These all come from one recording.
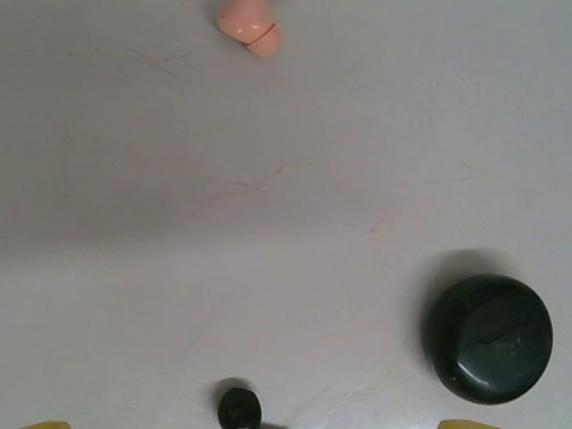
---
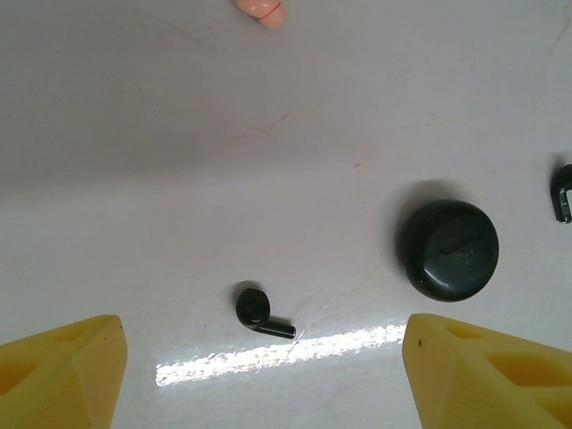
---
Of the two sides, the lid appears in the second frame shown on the right.
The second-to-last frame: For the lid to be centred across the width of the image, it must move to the left.
